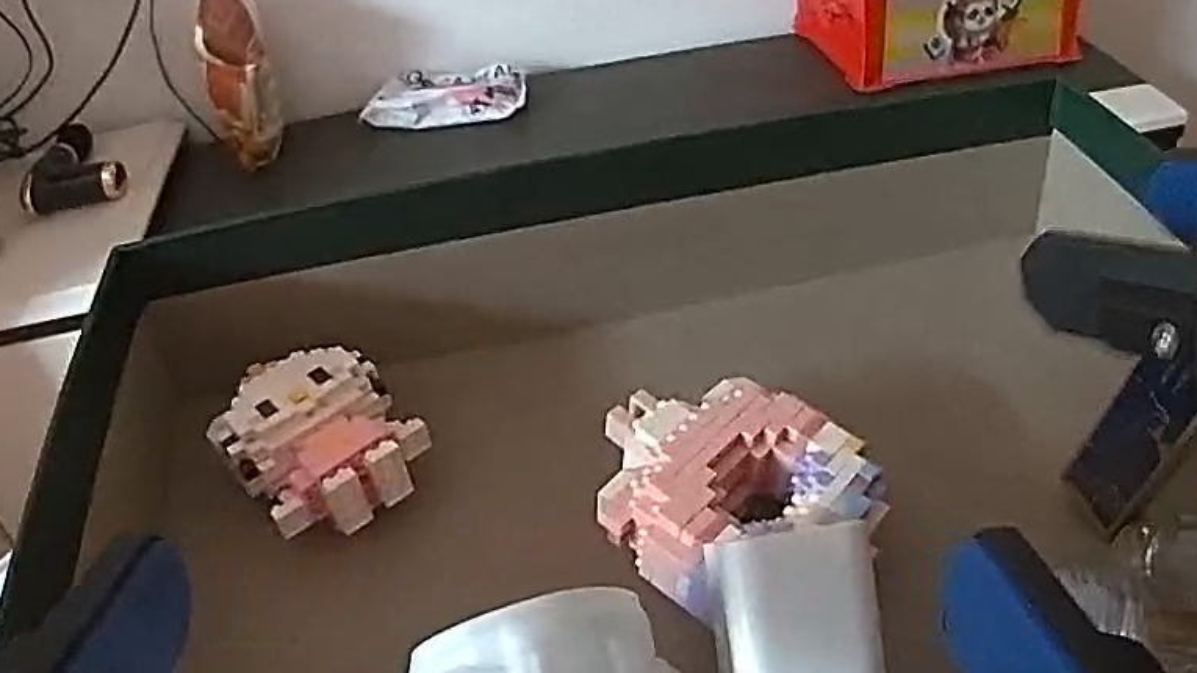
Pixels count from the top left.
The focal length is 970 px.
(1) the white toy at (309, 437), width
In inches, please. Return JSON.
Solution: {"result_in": 1.7}
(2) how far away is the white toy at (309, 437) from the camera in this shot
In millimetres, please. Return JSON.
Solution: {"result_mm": 220}
